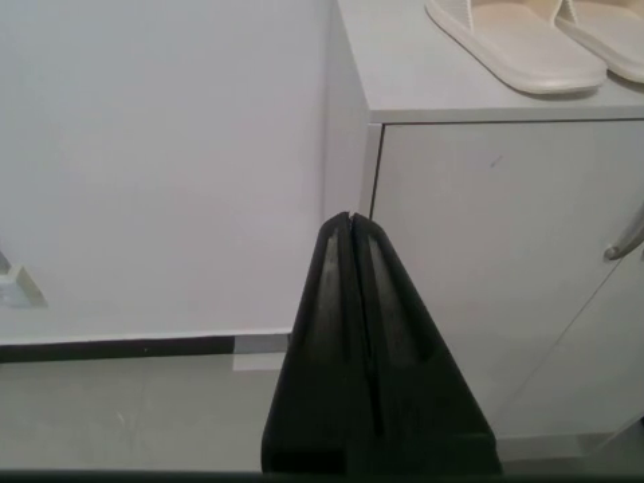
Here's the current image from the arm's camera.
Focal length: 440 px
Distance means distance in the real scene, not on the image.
Euclidean distance pixel (616, 211) to pixel (572, 395): 430 mm
pixel (565, 200) / pixel (211, 259) distance: 630 mm
pixel (556, 332) to pixel (262, 370) dist: 692 mm
depth to pixel (616, 211): 403 mm
pixel (450, 62) depth estimate: 358 mm
